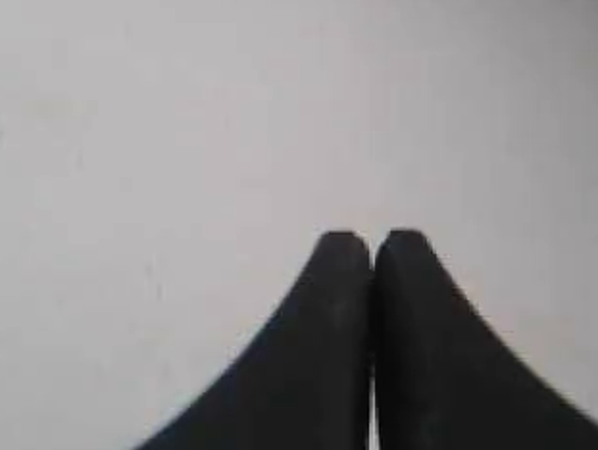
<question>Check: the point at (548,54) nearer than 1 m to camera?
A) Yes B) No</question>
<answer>A</answer>
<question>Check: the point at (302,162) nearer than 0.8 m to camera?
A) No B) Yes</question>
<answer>B</answer>
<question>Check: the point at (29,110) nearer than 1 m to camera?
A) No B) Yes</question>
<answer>B</answer>
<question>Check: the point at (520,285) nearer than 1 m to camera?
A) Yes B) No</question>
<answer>A</answer>
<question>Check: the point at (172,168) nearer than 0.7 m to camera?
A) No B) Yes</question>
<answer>B</answer>
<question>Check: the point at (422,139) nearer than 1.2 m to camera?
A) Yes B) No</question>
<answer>A</answer>
